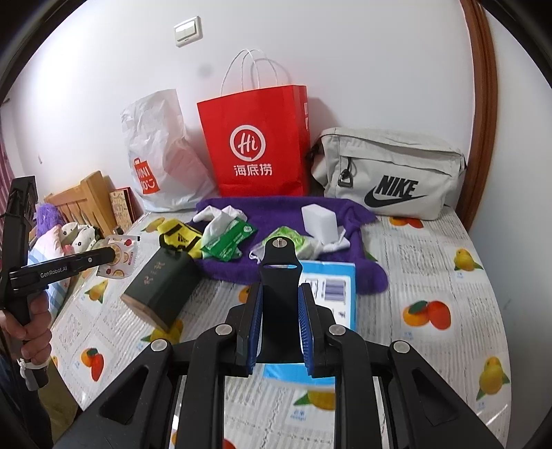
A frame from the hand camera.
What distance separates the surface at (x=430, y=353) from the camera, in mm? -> 196 mm
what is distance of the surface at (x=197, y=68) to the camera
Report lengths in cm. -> 42.9 cm
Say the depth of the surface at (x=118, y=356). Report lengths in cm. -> 22.3 cm
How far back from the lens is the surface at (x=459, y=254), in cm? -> 31.7 cm
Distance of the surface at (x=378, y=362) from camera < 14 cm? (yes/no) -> Yes
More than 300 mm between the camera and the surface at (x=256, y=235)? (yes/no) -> Yes
